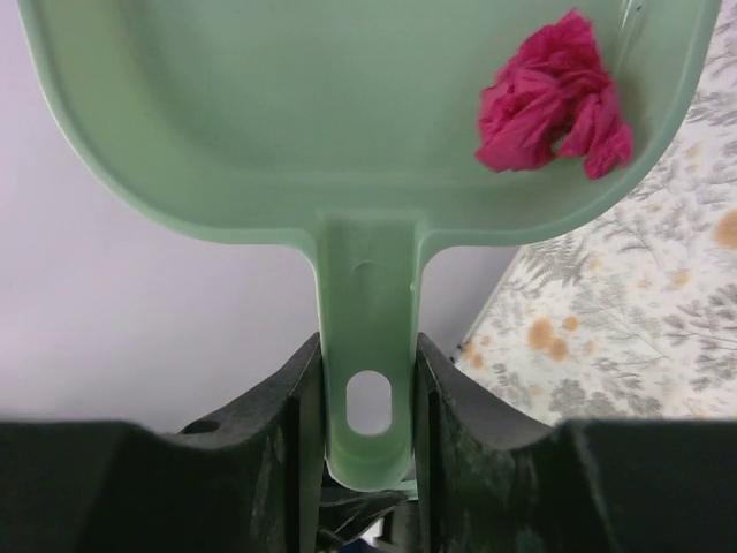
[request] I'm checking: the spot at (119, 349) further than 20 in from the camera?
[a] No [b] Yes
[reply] [b]
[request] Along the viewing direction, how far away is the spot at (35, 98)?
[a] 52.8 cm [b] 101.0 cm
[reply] [a]
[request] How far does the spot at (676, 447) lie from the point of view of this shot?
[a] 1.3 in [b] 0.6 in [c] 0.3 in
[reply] [a]
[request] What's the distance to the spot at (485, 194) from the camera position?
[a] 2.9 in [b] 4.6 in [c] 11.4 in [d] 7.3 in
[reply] [b]
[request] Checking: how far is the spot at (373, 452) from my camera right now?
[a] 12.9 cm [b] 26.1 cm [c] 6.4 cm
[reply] [a]
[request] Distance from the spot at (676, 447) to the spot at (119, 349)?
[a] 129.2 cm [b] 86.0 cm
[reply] [b]
